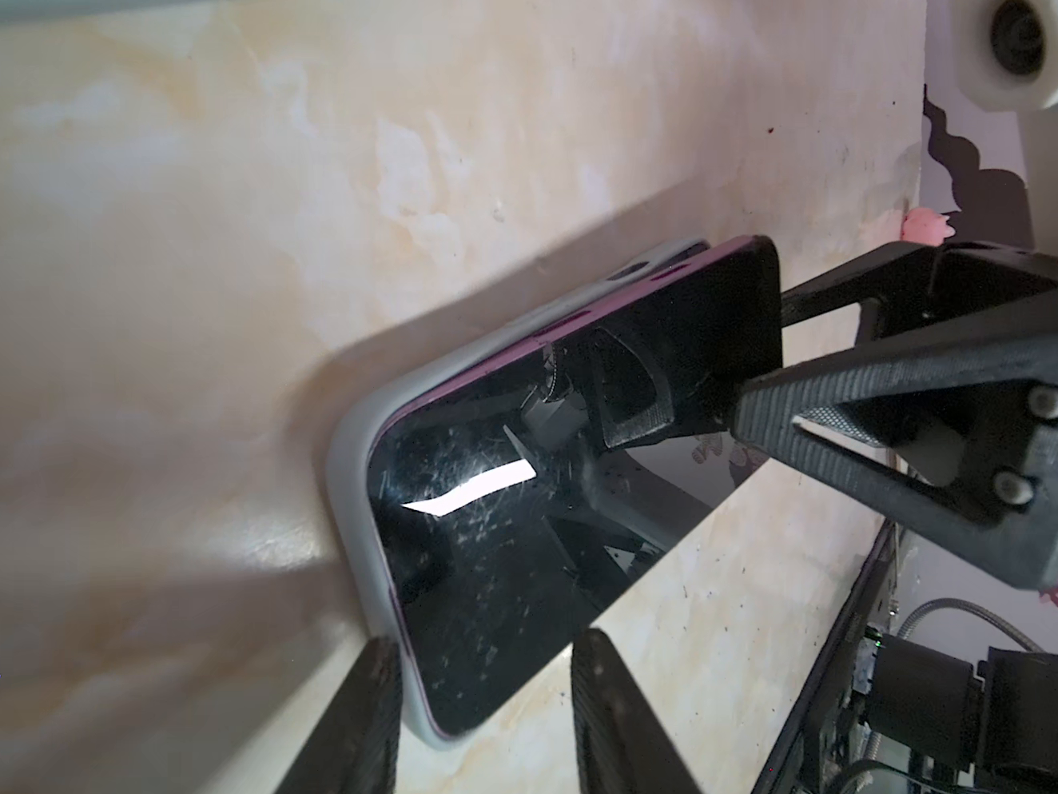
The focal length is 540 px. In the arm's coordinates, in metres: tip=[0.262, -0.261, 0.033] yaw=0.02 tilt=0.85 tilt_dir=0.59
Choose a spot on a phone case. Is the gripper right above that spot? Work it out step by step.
Phone case: at (351, 472)
Going straight down, the gripper lands at: (431, 643)
Error right in the picture ≈ -0.015 m
Error up in the picture ≈ 0.033 m
Picture right, in the arm's axes = (cos(yaw), sin(yaw)) = (cos(0.02), sin(0.02)) = (1.000, 0.020)
Picture up, in the arm's axes = (-sin(yaw), cos(yaw)) = (-0.020, 1.000)
Move = error right × picture right + error up × picture up = -0.015 × (1.000, 0.020) + 0.033 × (-0.020, 1.000) = (-0.016, 0.033) m
Goal = tip + move = (0.262, -0.261) + (-0.016, 0.033) = (0.246, -0.228) m
Distance to move = √((-0.016)² + 0.033²) = 0.037 m
Lined up (within 0.02 m)? 0.037 ≥ 0.02, so no
